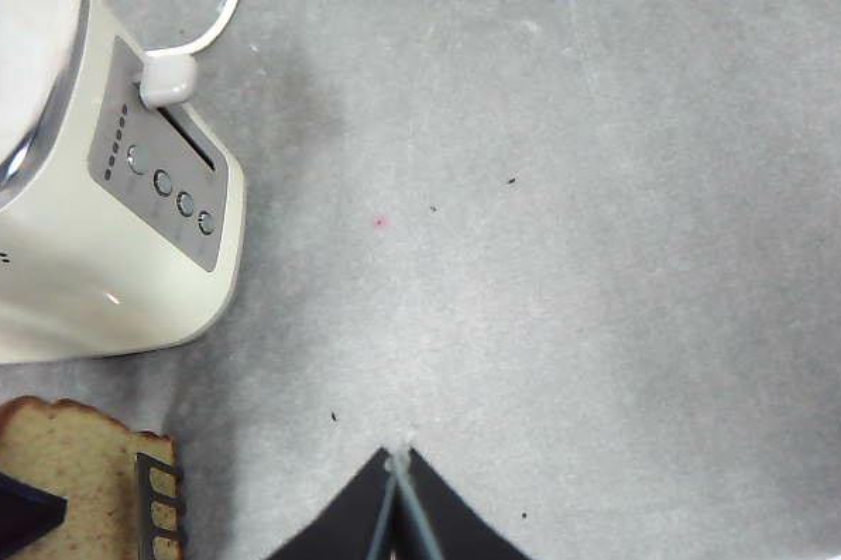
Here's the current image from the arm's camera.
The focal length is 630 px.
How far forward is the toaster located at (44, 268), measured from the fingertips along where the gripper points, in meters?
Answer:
0.177
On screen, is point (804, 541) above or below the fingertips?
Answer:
below
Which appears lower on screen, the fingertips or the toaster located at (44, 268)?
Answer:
the fingertips
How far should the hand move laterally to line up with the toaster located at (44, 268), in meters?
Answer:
0.170 to the left
